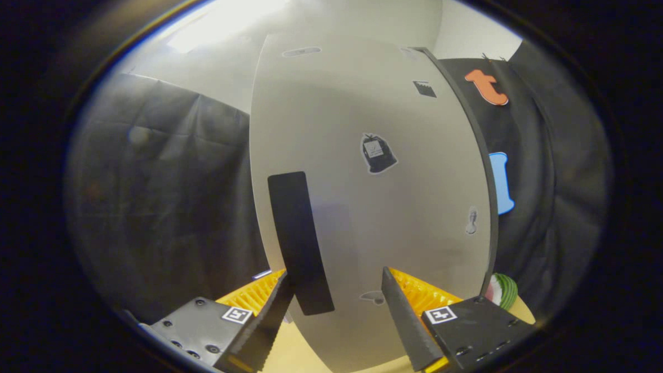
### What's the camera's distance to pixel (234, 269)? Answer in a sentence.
Along the camera's viewing axis, pixel (234, 269) is 66.4 cm out.

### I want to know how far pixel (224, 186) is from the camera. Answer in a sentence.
Pixel (224, 186) is at a depth of 74.1 cm.

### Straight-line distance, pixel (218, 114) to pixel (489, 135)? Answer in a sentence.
Measured in 3D, the distance from pixel (218, 114) to pixel (489, 135) is 124.2 cm.

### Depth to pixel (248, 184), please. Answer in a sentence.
The camera is separated from pixel (248, 184) by 88.2 cm.

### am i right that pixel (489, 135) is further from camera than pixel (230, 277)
no

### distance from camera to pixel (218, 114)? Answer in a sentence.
From where the picture was taken, pixel (218, 114) is about 71.1 cm away.

